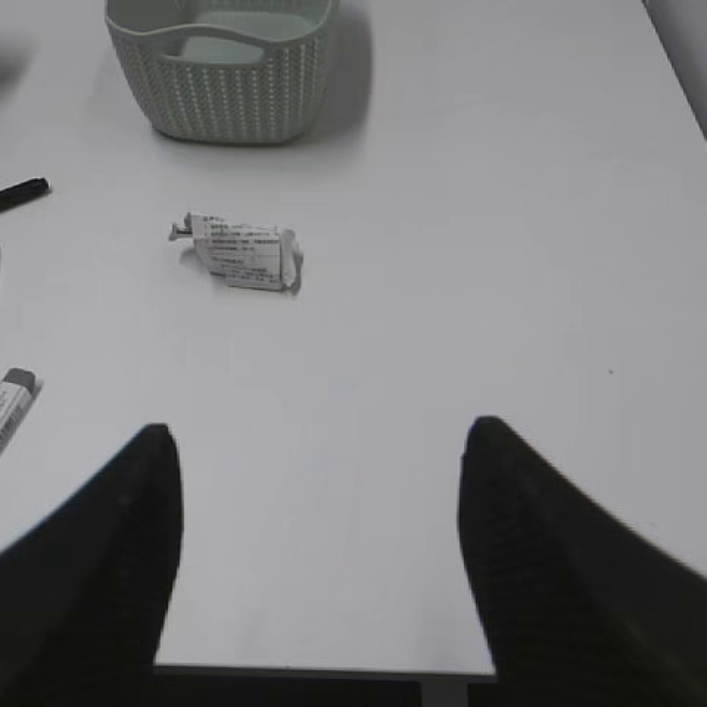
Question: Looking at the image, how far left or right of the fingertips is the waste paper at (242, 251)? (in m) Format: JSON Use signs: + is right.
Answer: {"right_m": -0.043}

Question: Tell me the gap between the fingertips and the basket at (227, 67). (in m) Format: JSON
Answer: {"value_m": 0.397}

